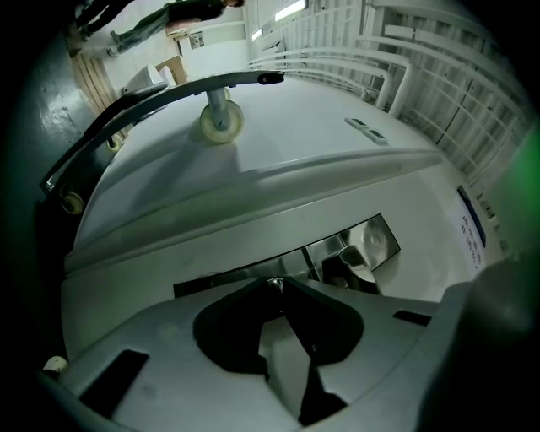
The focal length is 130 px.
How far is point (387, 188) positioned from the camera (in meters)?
0.207

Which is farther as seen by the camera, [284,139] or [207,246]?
[284,139]

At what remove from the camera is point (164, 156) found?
35.0 centimetres

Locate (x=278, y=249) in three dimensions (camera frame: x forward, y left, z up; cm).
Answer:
(15.5, -0.8, -4.3)

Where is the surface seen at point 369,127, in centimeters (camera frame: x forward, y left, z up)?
(41.6, -43.3, 38.7)

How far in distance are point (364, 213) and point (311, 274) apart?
13.1 centimetres

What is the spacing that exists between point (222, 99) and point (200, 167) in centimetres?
17.9

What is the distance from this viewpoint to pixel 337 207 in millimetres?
185

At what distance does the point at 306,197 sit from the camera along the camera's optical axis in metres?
0.203

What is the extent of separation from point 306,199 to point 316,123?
1.303 ft

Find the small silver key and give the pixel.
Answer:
[275,283]

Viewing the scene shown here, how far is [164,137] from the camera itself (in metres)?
0.446

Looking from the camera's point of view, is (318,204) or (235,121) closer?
(318,204)

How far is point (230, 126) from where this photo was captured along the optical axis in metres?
0.304

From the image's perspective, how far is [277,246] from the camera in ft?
0.515

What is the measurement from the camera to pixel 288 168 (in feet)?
0.787

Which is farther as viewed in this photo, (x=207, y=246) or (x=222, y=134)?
(x=222, y=134)

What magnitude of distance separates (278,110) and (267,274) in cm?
64.8
